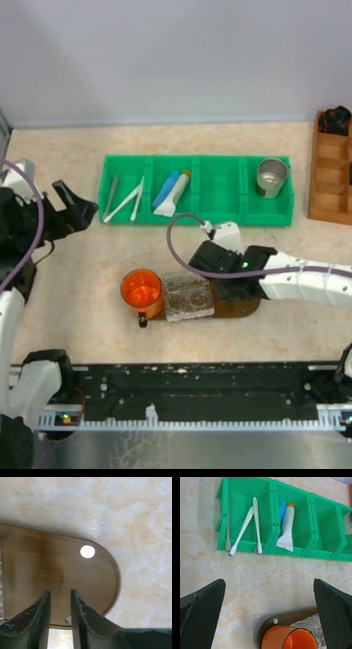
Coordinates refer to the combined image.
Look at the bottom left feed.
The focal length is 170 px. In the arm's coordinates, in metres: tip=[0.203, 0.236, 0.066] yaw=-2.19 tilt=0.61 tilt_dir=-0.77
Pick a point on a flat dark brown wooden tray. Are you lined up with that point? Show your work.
Flat dark brown wooden tray: pixel (55, 565)
Spot straight below the gripper: (58, 583)
Gap right in the image: about -0.003 m
Gap up in the image: about 0.019 m
Image right, in the arm's axes = (cos(yaw), sin(yaw)) = (cos(-2.19), sin(-2.19)) = (-0.580, -0.814)
Image up, in the arm's axes = (-sin(yaw), cos(yaw)) = (0.814, -0.580)
Move = gap right * image right + gap up * image up = -0.003 * (-0.580, -0.814) + 0.019 * (0.814, -0.580) = (0.017, -0.009) m
Goal = tip + move = (0.203, 0.236) + (0.017, -0.009) = (0.220, 0.227) m
Length of the move = sqrt(0.017^2 + (-0.009)^2) = 0.019 m
Lined up (within 0.02 m)? 0.019 < 0.02, so yes
